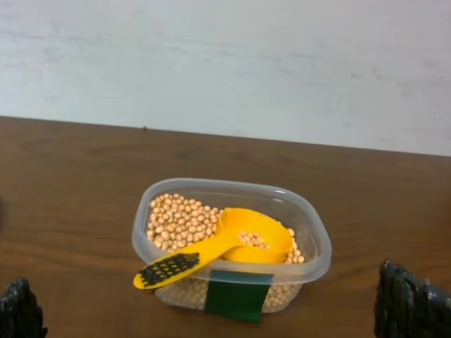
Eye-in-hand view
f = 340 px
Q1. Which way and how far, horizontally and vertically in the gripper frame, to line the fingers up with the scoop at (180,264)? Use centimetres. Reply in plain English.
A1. Go 1.1 cm to the left and 6.9 cm down.

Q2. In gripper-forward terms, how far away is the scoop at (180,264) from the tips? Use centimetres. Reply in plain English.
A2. Looks like 11.1 cm.

